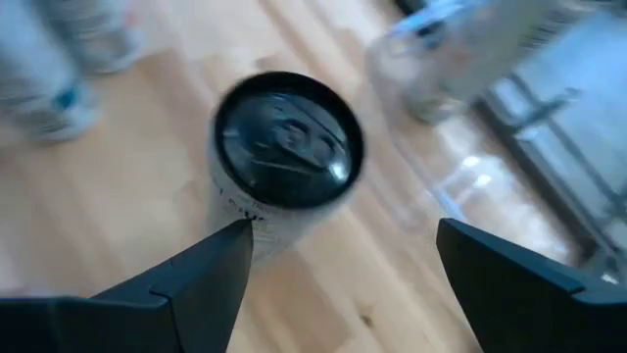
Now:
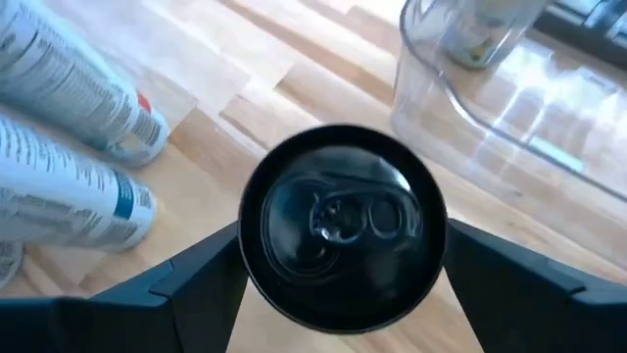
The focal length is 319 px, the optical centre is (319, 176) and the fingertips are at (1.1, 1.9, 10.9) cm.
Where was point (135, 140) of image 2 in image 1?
[103, 47]
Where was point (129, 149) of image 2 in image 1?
[93, 52]
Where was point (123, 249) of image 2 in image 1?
[46, 140]
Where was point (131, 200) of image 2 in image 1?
[75, 97]
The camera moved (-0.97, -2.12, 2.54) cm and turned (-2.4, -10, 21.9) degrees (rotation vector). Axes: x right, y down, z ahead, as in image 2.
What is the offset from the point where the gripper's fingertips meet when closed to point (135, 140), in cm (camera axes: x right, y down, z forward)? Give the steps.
Match in image 1: (103, 47)
Lens distortion: small
Corrected for the turn = (103, 47) rotated by (2.4, 10, -21.9) degrees = (143, 118)
Parallax in y = 118 - 140 = -22 px
Pixels from centre = 118 - 176 = -58 px
Depth = (focal length * move down - pixels from centre * move ahead) / parallax = (319 * (-2.12) - (-58) * 2.54) / (-22) = (-676.28 - (-147.32)) / (-22) = -528.96 / (-22) = 24.0 cm
Right of the camera ~ -14.0 cm
Down from the camera ~ -2.7 cm
From the fingertips = (right, down, depth) - fingertips = (-14.0, -2.7, 24.0) - (1.1, 1.9, 10.9) = (-15.1, -4.6, 13.1) cm
Between the fingers? no
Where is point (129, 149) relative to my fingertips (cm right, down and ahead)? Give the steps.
Match in image 1: (93, 52)
Lens distortion: small
Corrected for the turn = (93, 52) rotated by (2.4, 10, -21.9) degrees = (137, 126)
Parallax in y = 126 - 149 = -23 px
Pixels from centre = 126 - 176 = -50 px
Depth = (focal length * move down - pixels from centre * move ahead) / parallax = (319 * (-2.12) - (-50) * 2.54) / (-23) = (-676.28 - (-127)) / (-23) = -549.28 / (-23) = 23.9 cm
Right of the camera ~ -14.4 cm
Down from the camera ~ -2.1 cm
From the fingertips = (right, down, depth) - fingertips = (-14.4, -2.1, 23.9) - (1.1, 1.9, 10.9) = (-15.5, -4.0, 13.0) cm
Between the fingers? no
